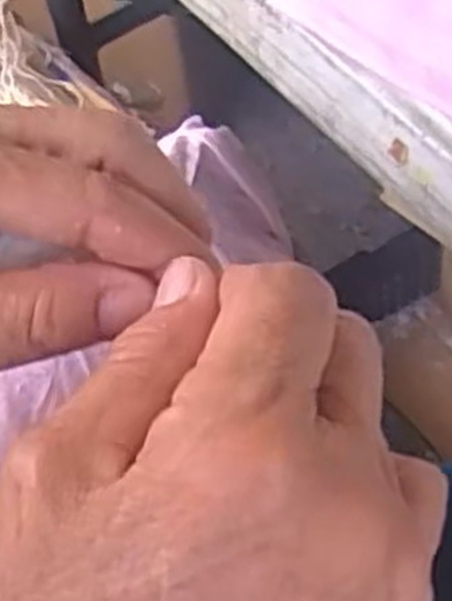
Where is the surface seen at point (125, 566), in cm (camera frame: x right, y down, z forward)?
(-1.6, 4.3, 16.5)

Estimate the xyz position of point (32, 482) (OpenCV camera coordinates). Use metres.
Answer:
(-0.035, 0.033, 0.183)

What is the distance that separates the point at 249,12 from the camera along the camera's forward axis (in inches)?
13.49

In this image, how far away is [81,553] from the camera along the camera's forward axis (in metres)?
0.169

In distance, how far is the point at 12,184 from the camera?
21.7 centimetres

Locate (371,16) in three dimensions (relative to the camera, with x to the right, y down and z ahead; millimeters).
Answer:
(45, -87, 305)

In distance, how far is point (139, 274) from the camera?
0.227 m

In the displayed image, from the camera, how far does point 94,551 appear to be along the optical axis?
16.8 centimetres

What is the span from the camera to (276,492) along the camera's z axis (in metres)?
0.162

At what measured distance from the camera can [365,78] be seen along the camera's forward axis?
11.99 inches

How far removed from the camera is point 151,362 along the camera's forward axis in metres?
0.196

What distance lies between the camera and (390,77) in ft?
0.966

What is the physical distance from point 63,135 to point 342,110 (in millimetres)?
122

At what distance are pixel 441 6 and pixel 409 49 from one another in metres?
0.019
